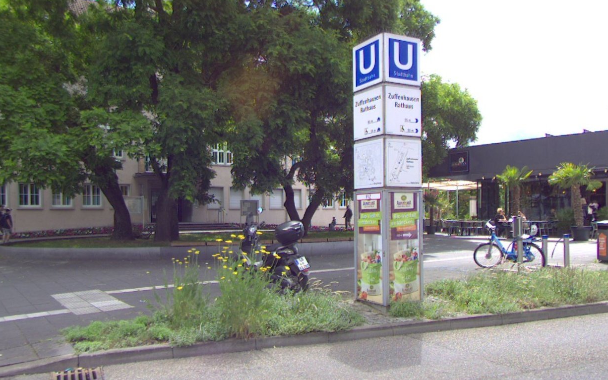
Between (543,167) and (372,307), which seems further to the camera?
(543,167)

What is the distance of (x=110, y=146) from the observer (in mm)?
10726

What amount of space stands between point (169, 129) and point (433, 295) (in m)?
6.70

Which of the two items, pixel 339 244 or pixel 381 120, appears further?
pixel 339 244

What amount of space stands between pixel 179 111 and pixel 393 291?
6.65 meters

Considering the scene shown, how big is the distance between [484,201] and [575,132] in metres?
7.99

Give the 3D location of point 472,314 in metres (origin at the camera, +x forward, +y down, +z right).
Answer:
(7.42, 1.77, 2.46)

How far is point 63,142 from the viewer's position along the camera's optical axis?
36.0ft

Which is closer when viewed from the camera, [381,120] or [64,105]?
[381,120]

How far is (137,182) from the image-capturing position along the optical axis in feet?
108

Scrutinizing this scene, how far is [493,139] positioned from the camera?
25.1m

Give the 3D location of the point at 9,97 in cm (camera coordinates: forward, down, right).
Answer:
(1066, -206, -676)

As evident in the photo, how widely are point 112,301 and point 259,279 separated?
327cm

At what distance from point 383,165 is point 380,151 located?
0.22 meters

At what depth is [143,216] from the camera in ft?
108

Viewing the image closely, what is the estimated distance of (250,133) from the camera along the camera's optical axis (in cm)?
1195

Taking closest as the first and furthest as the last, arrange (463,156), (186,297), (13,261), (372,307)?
(186,297) < (372,307) < (13,261) < (463,156)

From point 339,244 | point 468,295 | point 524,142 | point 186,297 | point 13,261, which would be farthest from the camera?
point 524,142

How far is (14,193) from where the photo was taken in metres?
27.9

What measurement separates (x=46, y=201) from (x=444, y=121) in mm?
23439

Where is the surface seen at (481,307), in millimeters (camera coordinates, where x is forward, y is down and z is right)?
(7702, 1733, 2665)

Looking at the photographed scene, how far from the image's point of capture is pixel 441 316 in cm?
719

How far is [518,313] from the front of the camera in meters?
7.77
